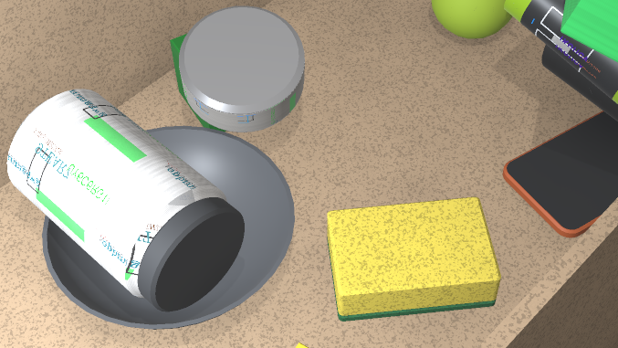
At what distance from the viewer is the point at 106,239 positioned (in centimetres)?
54.0

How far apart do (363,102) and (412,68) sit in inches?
2.14

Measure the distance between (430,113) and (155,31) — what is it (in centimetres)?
21.7

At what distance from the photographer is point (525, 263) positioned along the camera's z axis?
63.8 cm

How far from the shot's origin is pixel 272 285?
63.1cm

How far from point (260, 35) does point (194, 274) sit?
0.181 m

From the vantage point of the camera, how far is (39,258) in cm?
64.9

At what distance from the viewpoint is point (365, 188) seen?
0.681m

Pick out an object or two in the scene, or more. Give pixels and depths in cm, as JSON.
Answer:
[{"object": "jar", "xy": [125, 199], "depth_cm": 53.7}, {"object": "sponge", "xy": [412, 258], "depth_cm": 60.2}, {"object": "can", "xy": [242, 68], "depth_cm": 63.8}]

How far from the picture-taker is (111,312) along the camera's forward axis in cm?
59.3

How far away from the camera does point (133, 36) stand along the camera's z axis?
2.324ft

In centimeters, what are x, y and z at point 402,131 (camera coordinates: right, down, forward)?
(7.0, -3.2, 71.5)

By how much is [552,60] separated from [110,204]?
34.2 centimetres

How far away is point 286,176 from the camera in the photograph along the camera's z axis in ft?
2.263

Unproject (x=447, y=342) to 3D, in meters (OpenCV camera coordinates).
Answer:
(0.087, 0.105, 0.602)
